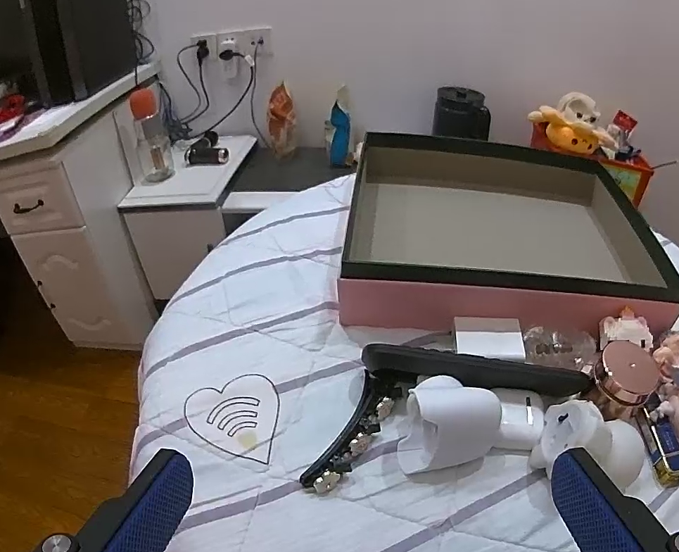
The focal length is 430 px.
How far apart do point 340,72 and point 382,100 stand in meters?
0.146

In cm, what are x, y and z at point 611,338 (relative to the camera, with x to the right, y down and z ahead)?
(19.9, 4.1, 27.1)

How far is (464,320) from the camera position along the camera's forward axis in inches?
11.89

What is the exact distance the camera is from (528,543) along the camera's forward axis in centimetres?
19.0

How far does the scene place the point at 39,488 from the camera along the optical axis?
34.27 inches

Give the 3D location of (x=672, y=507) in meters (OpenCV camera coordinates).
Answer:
(0.214, 0.142, 0.187)

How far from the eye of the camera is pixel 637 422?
0.771 feet

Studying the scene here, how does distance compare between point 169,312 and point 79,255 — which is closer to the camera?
point 169,312

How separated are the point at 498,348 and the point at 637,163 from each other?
3.553 ft

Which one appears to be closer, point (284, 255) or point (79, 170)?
point (284, 255)

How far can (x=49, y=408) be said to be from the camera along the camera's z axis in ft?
3.505

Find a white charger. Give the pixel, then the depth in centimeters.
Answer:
(488, 336), 28.7 centimeters

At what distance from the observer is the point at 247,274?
36.5 cm

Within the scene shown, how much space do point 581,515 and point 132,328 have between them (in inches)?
50.42

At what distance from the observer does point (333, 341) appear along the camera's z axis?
309 mm

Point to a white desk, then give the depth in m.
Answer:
(27, 174), 0.803 m

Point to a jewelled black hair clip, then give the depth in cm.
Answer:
[354, 446], 23.4 cm

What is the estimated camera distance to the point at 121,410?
3.524 ft

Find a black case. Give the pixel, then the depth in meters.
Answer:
(471,368), 0.253 meters

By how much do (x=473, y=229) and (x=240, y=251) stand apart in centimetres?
22.3

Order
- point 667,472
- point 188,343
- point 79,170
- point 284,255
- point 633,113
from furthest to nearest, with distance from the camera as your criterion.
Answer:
point 633,113
point 79,170
point 284,255
point 188,343
point 667,472
